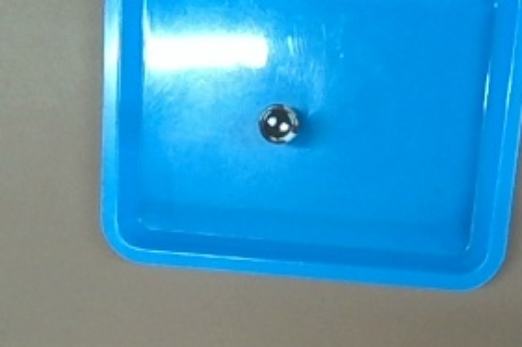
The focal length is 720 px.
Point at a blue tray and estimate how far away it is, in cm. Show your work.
Location: (316, 95)
Edge pixels: (104, 90), (519, 124)
Span in the image = √((519 - 104)² + (124 - 90)²) = 416 px
Real span ≈ 32.9 cm
Depth = focal length × real span / span in the image = 720 × 32.9 / 416 = 56.9 cm
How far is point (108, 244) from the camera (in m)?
0.622
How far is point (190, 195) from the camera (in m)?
0.613
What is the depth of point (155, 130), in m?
0.603
